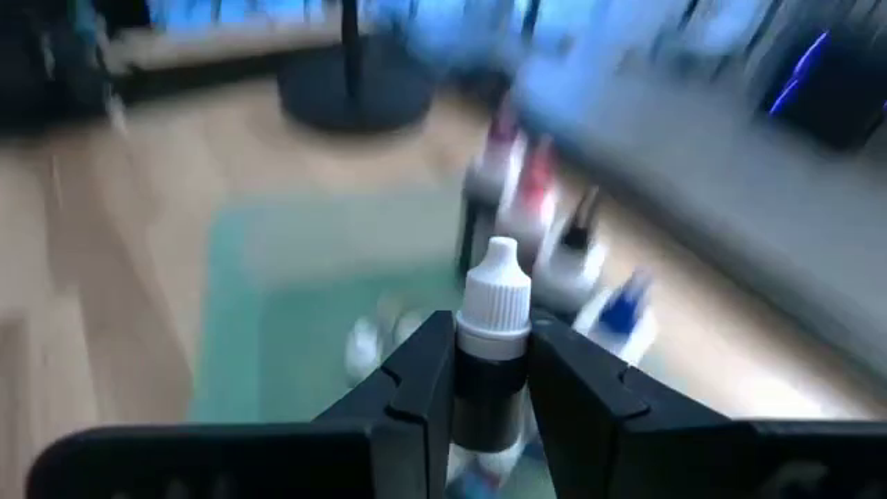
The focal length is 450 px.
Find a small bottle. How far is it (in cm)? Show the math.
Position in the image: (494, 312)
Endpoints: (489, 451), (496, 238)
Size in the image = sqrt((496 - 489)**2 + (451 - 238)**2) = 213 px
True size ~ 4.7 cm
Depth = focal length * true size / size in the image = 450 * 4.7 / 213 = 9.9 cm
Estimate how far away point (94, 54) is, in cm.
43.4
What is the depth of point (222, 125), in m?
0.442
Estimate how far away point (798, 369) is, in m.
0.287
